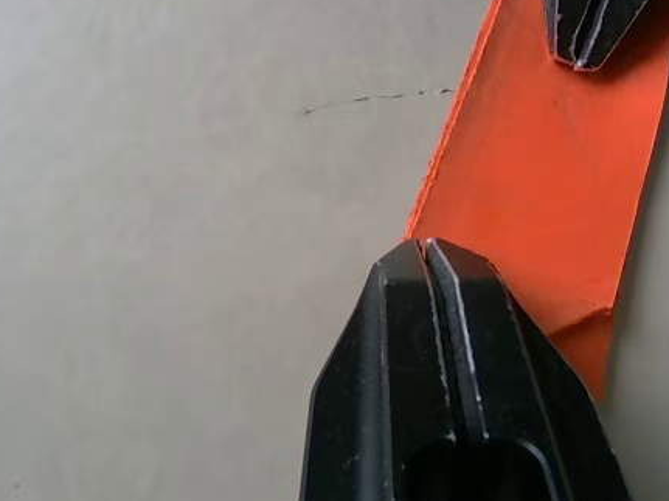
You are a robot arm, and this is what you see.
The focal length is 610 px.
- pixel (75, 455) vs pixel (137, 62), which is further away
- Probably pixel (137, 62).
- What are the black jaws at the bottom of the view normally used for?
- They're normally used to grip and hold objects.
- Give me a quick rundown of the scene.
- A flat orange strip with a creased, slightly rough edge lies on a plain greyish surface that has a thin dark line on it. Black gripper jaws come in from the bottom, and another dark pointed tip shows at the top right.
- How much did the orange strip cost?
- I can't tell the orange strip's price from a photo.
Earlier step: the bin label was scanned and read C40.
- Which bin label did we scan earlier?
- C40
